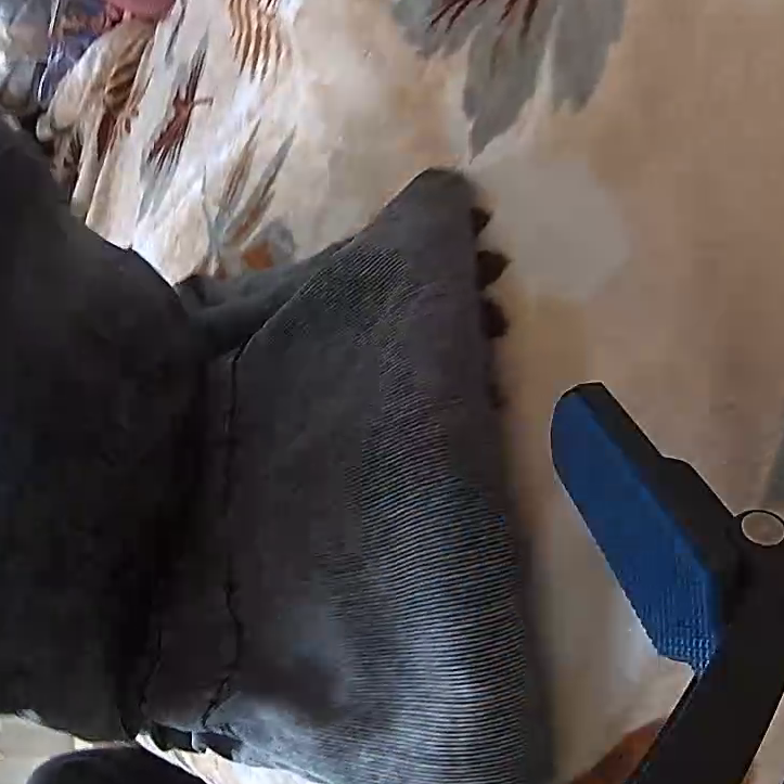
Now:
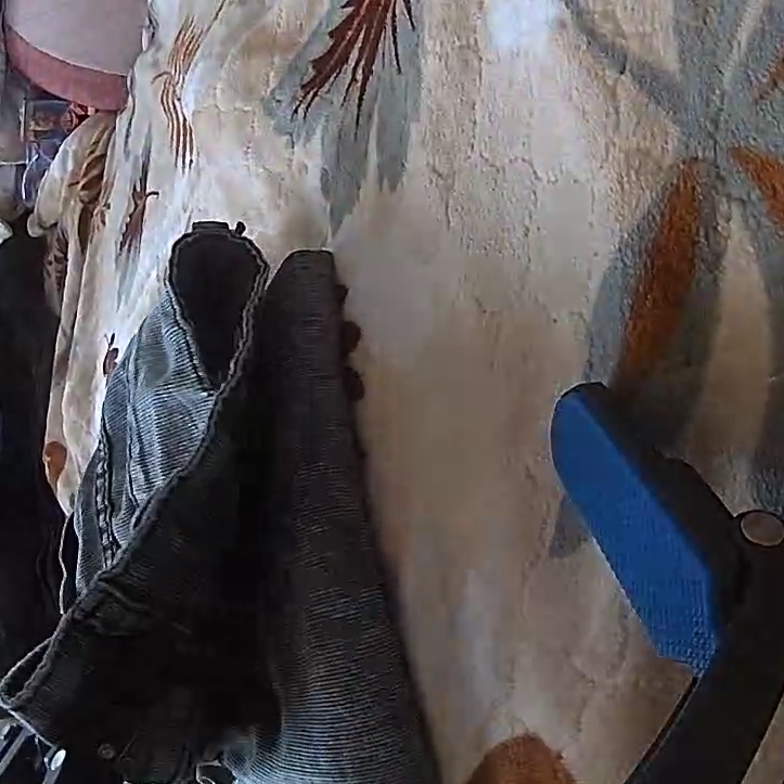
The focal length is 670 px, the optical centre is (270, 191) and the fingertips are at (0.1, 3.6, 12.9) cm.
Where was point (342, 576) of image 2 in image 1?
[449, 541]
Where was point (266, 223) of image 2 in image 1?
[380, 137]
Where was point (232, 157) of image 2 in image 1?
[342, 63]
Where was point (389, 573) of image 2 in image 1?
[525, 536]
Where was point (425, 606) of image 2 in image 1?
[571, 574]
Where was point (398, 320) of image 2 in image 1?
[570, 251]
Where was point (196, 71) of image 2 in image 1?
out of view
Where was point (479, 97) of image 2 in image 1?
[702, 26]
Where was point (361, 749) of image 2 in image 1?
[465, 735]
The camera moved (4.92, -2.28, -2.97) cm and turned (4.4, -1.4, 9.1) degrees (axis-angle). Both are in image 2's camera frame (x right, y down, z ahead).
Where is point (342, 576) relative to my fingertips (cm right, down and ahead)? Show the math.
Match in image 1: (449, 541)
Lens distortion: too large to triangulate
Depth by eye: about 16.8 cm
Right of the camera: about 2.1 cm
Down from the camera: about 11.0 cm
Offset = (right, down, depth) - fingertips = (2.1, 11.0, 16.8) - (0.1, 3.6, 12.9) = (2.0, 7.4, 3.9) cm
Is that point where the fingertips would close? no
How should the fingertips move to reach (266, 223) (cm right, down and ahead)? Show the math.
Match in image 1: (380, 137)
Lens distortion: small
Corrected for the turn = (380, 137) rotated by (-4.4, 1.4, -9.1) degrees = (390, 170)
Parallax in x = 390 - 266 = 124 px
Pixels from centre = 390 - 270 = 120 px
Depth = (focal length * move right - pixels from centre * move ahead) / parallax = (670 * 4.92 - 120 * (-2.97)) / 124 = (3296.4 - (-356.4)) / 124 = 3652.8 / 124 = 29.5 cm
Right of the camera = (x - centre x) * depth / focal length = (266 - 270) * 29.5 / 670 = -0.2 cm
Down from the camera = (y - centre y) * depth / focal length = (223 - 191) * 29.5 / 670 = 1.4 cm
Offset = (right, down, depth) - fingertips = (-0.2, 1.4, 29.5) - (0.1, 3.6, 12.9) = (-0.3, -2.2, 16.6) cm
Is that point where the fingertips would close? no
